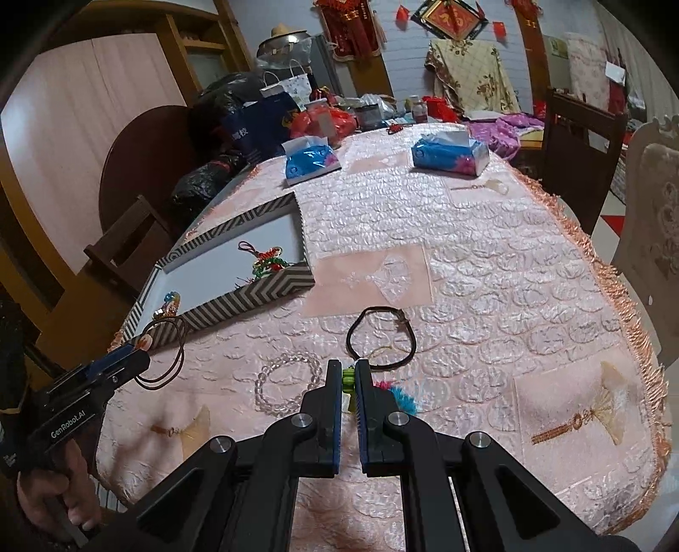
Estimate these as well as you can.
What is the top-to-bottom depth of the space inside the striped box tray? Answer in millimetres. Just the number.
33

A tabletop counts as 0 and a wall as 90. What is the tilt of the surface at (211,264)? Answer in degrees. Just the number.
1

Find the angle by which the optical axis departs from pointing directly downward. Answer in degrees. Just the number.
50

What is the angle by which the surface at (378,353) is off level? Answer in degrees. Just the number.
0

